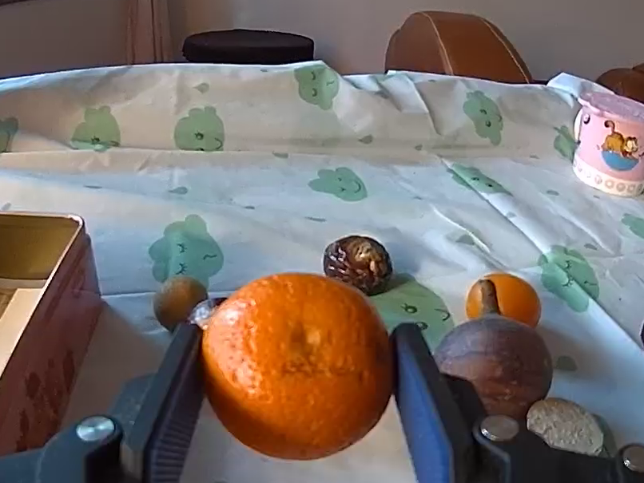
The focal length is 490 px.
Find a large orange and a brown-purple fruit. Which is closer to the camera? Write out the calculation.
Large orange: pixel (296, 351), depth ≈ 9.9 cm
Brown-purple fruit: pixel (500, 355), depth ≈ 16.2 cm
Comparison: 9.9 < 16.2
Closer: large orange
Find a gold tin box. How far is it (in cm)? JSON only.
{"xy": [42, 251], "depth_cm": 22.5}
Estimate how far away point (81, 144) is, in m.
0.39
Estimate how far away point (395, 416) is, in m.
0.18
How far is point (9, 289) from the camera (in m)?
0.23
